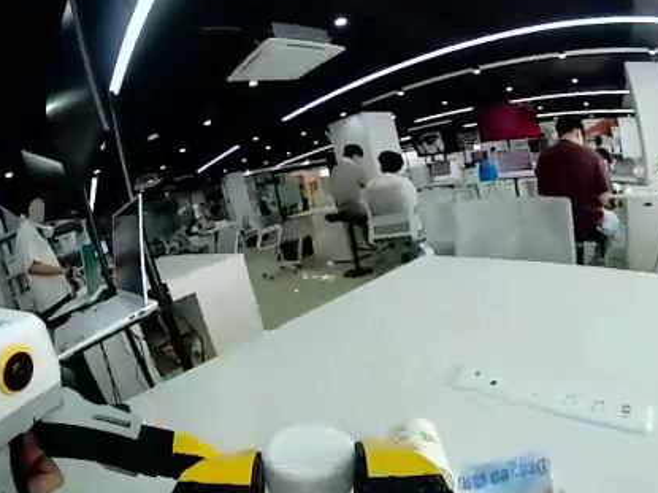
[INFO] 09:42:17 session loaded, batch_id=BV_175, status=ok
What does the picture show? A wide-angle view of a busy open office with people at desks, seen across a white table with a yellow and black gripper in front.
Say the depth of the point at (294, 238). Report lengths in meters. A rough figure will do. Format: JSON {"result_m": 4.9}
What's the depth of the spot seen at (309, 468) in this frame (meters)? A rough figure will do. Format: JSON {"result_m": 0.1}
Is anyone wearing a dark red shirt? Yes, a person on the right is wearing a dark red shirt.
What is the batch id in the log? The batch id is BV_175.
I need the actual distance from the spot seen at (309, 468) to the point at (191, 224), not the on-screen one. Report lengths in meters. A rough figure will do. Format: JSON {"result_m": 5.2}
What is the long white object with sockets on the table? A power strip
